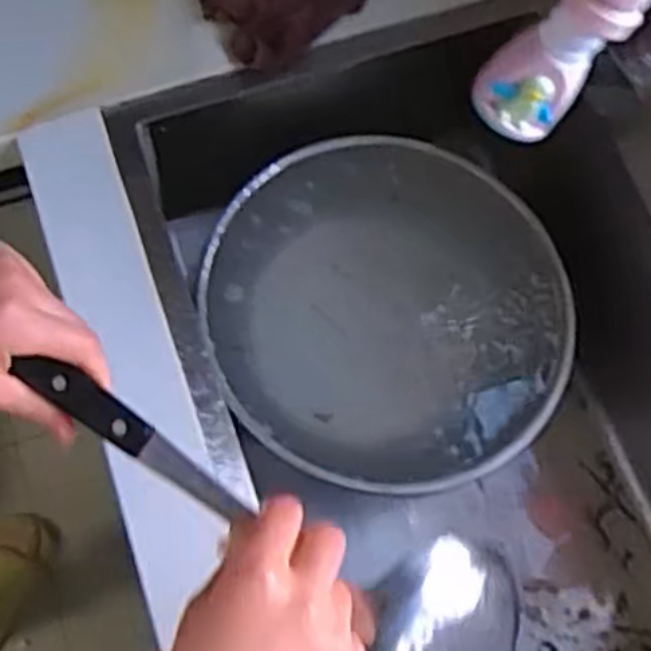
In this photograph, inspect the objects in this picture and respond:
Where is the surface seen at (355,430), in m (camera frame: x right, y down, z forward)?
(0.021, 0.086, 0.772)

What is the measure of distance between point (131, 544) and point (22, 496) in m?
0.866

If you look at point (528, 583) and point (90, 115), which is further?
point (528, 583)

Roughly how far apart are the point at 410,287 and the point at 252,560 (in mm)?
447

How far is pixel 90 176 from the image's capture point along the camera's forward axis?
0.728 m

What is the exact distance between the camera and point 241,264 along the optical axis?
775 mm

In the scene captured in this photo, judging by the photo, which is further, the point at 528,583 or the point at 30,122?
the point at 528,583

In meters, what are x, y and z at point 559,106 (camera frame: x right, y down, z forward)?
(0.122, -0.119, 0.510)

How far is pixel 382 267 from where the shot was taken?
80.6cm

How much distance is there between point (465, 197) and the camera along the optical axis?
0.815 meters

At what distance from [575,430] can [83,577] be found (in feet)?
2.671

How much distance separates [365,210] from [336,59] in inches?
5.23

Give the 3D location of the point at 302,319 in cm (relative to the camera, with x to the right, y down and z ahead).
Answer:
(-2.3, -0.6, 78.6)

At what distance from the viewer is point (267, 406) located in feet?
2.484

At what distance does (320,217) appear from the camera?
2.635 feet

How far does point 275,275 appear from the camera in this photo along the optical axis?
2.573 ft

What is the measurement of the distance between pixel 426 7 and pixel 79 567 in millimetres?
998

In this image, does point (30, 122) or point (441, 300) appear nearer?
point (30, 122)

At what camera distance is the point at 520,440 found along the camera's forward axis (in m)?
0.769

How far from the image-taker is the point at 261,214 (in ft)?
2.611

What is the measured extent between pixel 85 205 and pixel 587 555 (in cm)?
54.4
